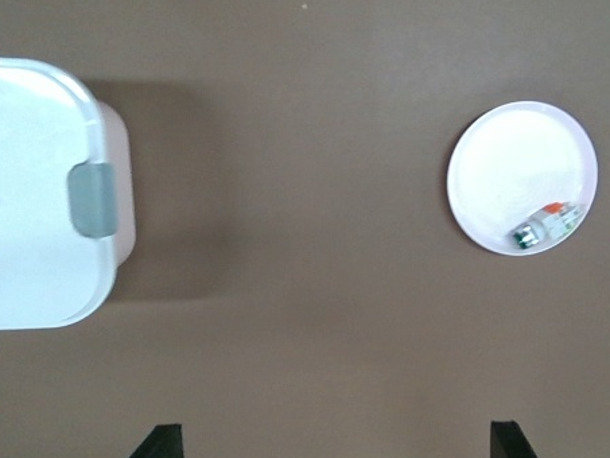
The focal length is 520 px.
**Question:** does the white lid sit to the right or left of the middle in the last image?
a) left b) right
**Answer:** a

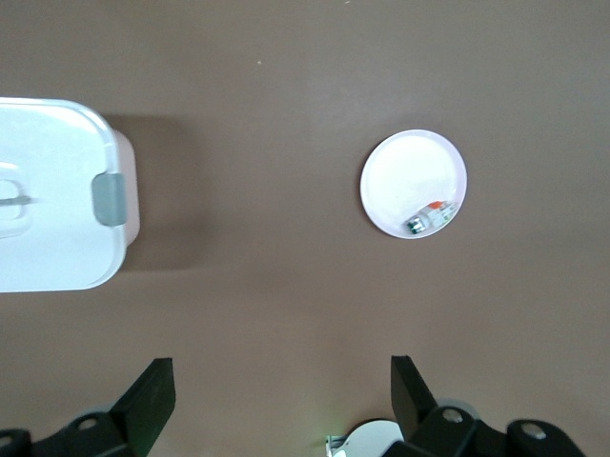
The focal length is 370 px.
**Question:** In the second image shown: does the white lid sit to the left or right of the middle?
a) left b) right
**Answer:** a

